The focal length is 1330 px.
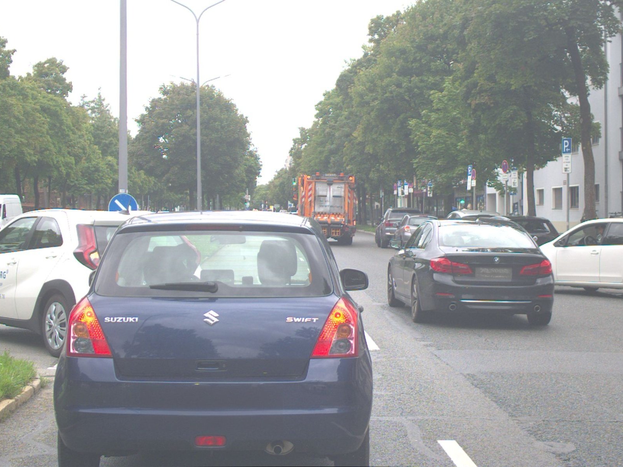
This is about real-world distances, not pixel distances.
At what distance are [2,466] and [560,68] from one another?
29.2m

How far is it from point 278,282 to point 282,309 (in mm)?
482

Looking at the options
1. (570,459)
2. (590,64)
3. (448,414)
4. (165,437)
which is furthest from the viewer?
(590,64)

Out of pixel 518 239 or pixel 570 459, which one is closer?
pixel 570 459

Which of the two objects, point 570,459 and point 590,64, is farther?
point 590,64

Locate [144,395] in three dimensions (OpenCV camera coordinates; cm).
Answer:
(-84, 81, 667)

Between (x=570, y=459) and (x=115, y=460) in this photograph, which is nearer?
(x=115, y=460)

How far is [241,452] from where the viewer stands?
666cm

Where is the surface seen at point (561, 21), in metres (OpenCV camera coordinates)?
(6.73, -5.67, 35.95)

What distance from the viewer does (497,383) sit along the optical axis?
12.0 meters

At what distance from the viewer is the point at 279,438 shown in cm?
661

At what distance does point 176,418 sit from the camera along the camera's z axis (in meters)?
6.74

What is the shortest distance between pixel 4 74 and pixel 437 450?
6503cm

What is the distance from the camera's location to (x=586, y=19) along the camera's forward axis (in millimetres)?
32633

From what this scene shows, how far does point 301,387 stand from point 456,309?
1031 cm

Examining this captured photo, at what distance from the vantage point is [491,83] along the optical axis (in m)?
40.1

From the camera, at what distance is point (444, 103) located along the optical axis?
2309 inches

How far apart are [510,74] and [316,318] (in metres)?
34.5

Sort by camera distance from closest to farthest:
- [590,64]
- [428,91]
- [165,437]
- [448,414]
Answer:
[165,437] < [448,414] < [590,64] < [428,91]

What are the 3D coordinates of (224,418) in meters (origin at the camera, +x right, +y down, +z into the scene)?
(-0.44, 0.93, 6.73)

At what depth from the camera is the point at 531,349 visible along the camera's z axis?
15.2 metres

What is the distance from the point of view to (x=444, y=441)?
902 centimetres

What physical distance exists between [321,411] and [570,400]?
496 centimetres
